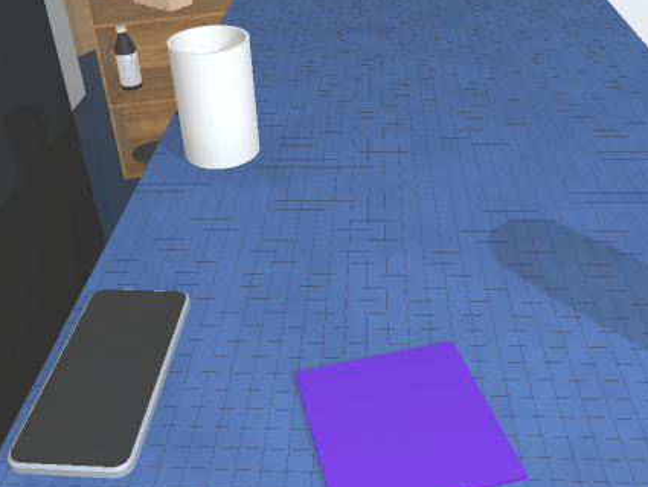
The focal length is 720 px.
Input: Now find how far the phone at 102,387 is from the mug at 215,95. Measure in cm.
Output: About 27.2 centimetres.
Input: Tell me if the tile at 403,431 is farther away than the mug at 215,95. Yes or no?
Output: no
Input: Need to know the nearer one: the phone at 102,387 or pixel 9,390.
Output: The phone at 102,387 is the nearer one.
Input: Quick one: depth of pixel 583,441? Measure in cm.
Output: Close to 39.0 centimetres.
